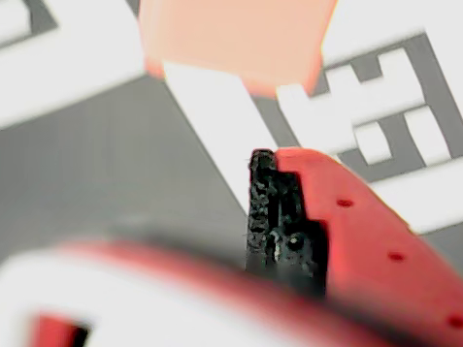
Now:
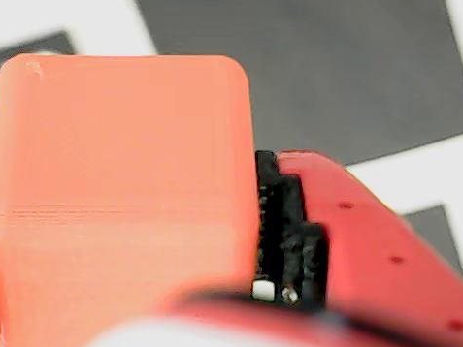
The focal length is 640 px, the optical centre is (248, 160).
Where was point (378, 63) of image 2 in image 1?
out of view
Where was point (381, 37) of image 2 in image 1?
out of view
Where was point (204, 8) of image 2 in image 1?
out of view
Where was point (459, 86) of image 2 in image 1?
out of view
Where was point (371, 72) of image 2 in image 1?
out of view
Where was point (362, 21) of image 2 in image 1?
out of view
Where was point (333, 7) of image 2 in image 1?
out of view
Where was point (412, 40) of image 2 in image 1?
out of view
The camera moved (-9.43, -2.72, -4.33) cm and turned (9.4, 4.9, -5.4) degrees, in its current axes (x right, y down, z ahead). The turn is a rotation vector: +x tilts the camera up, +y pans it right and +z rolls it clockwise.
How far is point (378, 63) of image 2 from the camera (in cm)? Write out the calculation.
Match in image 1: out of view, so can't triangulate
Estimated depth ≈ 22.9 cm
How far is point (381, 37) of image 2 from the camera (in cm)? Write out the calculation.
Match in image 1: out of view, so can't triangulate
Estimated depth ≈ 22.6 cm
